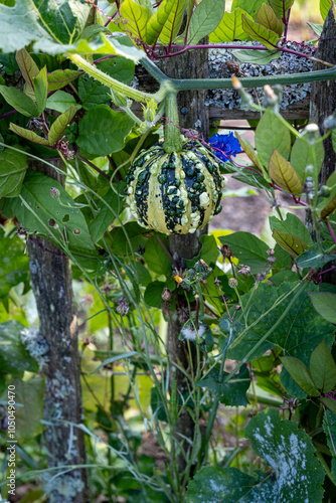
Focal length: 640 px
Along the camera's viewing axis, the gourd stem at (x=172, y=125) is 25 inches out.
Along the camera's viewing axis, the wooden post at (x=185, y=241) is 30 inches out.
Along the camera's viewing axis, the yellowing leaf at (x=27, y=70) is 25 inches out.
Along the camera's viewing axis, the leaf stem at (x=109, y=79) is 23 inches out.
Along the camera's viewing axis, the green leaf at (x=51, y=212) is 27 inches out.
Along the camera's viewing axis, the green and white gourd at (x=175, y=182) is 24 inches out.
